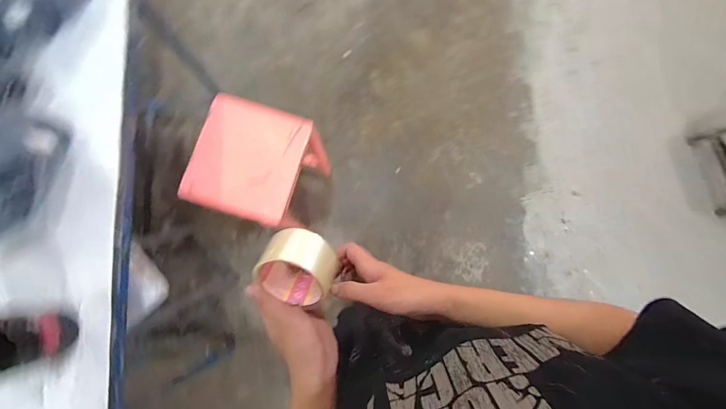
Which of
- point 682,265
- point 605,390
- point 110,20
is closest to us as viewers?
point 605,390

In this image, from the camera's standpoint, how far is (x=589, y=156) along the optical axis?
149.7 cm

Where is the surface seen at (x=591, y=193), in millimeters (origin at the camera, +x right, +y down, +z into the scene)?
(931, -46, 1495)

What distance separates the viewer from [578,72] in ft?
5.321

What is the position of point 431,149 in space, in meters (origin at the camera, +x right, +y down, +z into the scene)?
(0.295, -0.237, 1.579)

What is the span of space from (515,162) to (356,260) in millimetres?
1315

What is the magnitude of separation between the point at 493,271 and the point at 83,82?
4.848ft

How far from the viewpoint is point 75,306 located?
0.763 meters

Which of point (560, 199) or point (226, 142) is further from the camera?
point (560, 199)

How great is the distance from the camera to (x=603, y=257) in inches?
58.05

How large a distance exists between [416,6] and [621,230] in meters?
1.245

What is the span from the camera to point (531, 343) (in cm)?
34.1

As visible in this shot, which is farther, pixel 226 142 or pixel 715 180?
pixel 715 180

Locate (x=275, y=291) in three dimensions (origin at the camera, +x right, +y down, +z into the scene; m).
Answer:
(-0.108, 0.108, 0.457)

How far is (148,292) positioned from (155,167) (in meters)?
0.733

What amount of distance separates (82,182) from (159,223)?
70.0cm

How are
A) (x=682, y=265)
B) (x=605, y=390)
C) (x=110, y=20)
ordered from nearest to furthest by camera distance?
(x=605, y=390)
(x=110, y=20)
(x=682, y=265)

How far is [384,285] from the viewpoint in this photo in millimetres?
424

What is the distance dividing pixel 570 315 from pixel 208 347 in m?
1.377

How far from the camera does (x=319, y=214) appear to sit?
5.107 feet

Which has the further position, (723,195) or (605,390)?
(723,195)

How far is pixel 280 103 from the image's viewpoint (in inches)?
65.97

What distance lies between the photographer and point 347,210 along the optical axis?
1.574 metres
